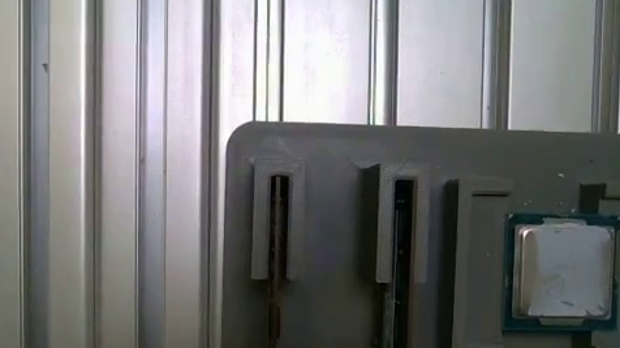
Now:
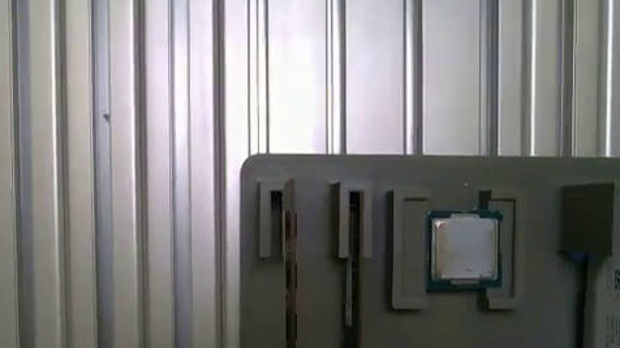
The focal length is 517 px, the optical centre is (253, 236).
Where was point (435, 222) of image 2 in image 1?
[520, 229]
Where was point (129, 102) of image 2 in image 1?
[77, 44]
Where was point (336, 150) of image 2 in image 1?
[380, 120]
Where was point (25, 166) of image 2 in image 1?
out of view
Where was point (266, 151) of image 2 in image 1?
[277, 118]
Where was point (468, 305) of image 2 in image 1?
out of view
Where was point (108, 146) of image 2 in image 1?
[46, 107]
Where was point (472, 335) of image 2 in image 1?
out of view
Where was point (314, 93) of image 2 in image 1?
[344, 37]
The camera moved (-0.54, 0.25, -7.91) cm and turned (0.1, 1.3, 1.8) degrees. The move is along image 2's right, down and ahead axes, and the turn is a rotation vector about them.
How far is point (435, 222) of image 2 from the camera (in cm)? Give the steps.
In image 1: (520, 229)
Lens distortion: small
Corrected for the turn = (520, 229) rotated by (-0.1, -1.3, -1.8) degrees = (505, 222)
Shift in x = 505 − 435 = 70 px
Pixels from centre = 505 − 253 = 252 px
Depth = (focal length × move right − pixels from centre × move ahead) ÷ shift = (517 × (-0.54) − 252 × (-7.91)) ÷ 70 = (-279.18 − (-1993.32)) ÷ 70 = 1714.14 ÷ 70 = 24.5 cm
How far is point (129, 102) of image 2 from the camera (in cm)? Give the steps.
In image 1: (77, 44)
Lens distortion: small
Corrected for the turn = (77, 44) rotated by (-0.1, -1.3, -1.8) degrees = (58, 49)
Shift in x = 58 − 129 = -71 px
Pixels from centre = 58 − 253 = -195 px
Depth = (focal length × move right − pixels from centre × move ahead) ÷ shift = (517 × (-0.54) − (-195) × (-7.91)) ÷ (-71) = (-279.18 − 1542.45) ÷ (-71) = -1821.63 ÷ (-71) = 25.7 cm
